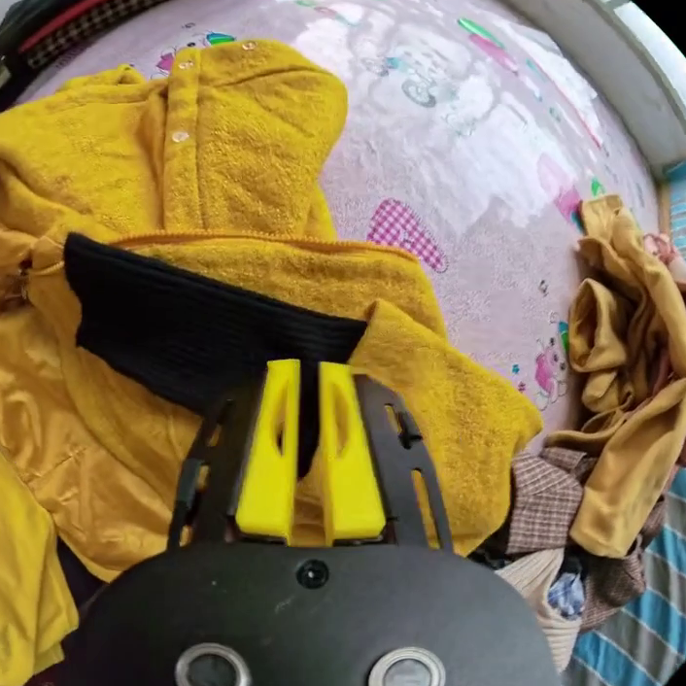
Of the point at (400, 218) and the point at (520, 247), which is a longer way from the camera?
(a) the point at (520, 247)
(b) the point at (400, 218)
(a)
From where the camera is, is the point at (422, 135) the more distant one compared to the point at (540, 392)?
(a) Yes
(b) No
(b)
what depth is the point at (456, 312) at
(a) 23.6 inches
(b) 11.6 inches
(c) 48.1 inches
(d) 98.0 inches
(b)
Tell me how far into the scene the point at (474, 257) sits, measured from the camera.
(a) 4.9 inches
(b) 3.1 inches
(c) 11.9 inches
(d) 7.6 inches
(c)
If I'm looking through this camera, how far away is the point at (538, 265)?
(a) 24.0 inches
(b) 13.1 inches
(b)
